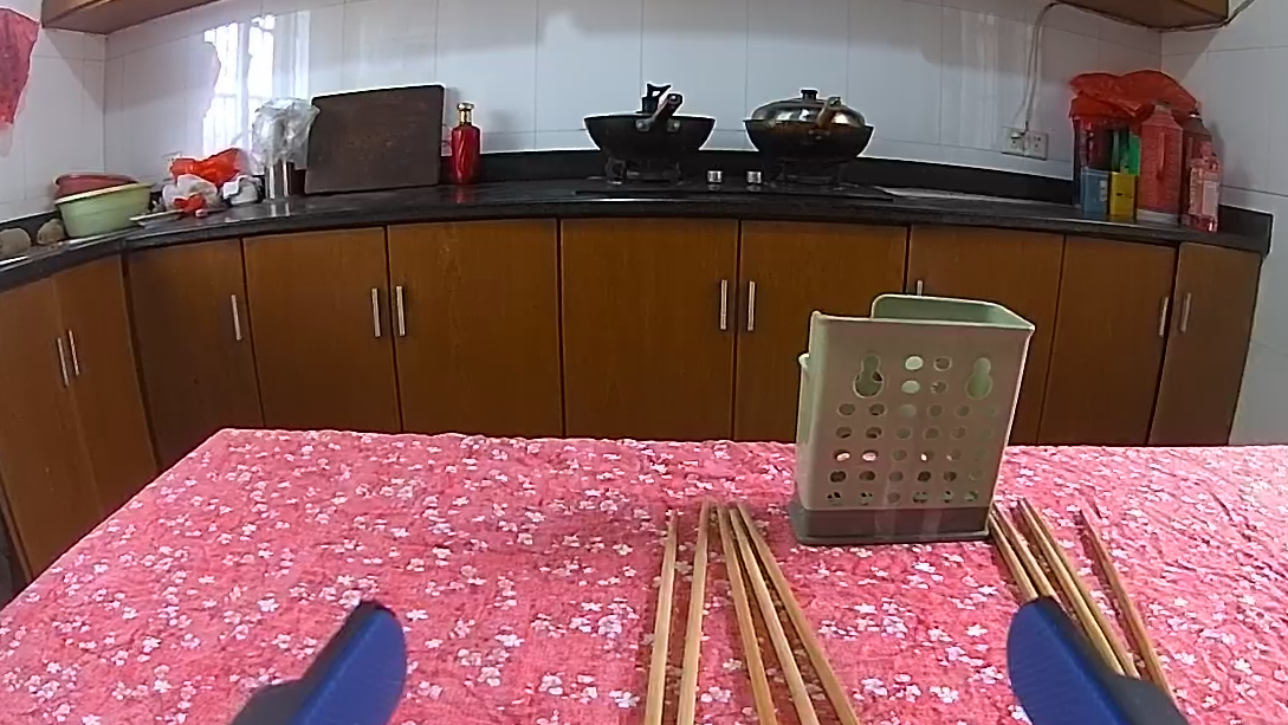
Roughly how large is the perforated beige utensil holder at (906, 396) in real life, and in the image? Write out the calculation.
Real size: about 15.5 cm
Edge pixels: (901, 542), (921, 296)
Size in the image = sqrt((921 - 901)^2 + (542 - 296)^2) = 247 px
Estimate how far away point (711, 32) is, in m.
1.85
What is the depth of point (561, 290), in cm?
149.2
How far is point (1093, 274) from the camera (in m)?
1.60
